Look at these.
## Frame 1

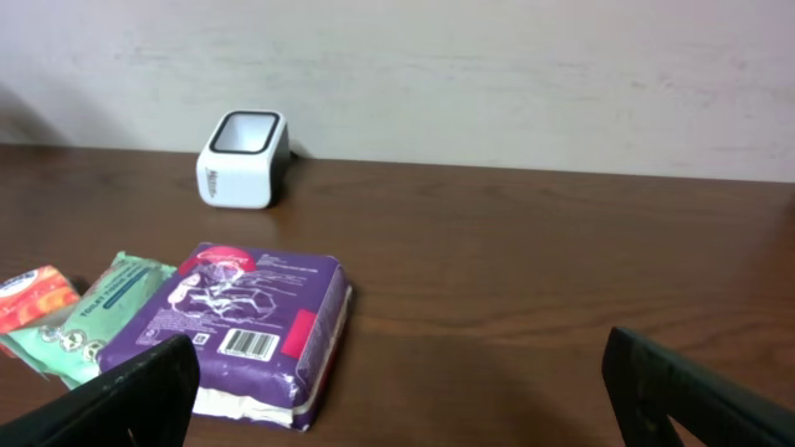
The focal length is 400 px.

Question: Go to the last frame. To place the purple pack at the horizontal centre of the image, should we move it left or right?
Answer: Right

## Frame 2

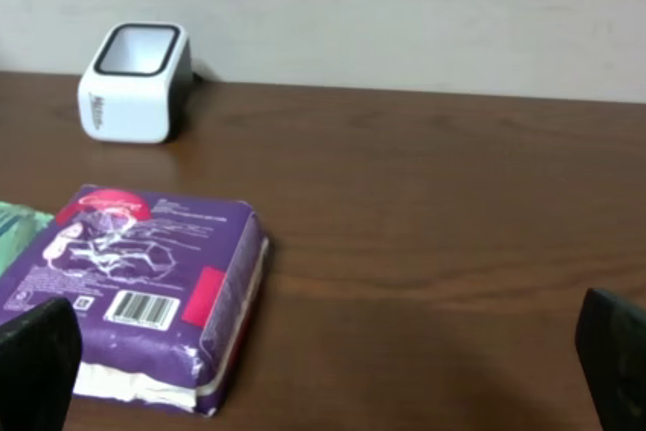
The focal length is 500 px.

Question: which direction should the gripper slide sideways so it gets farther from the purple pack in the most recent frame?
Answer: Right

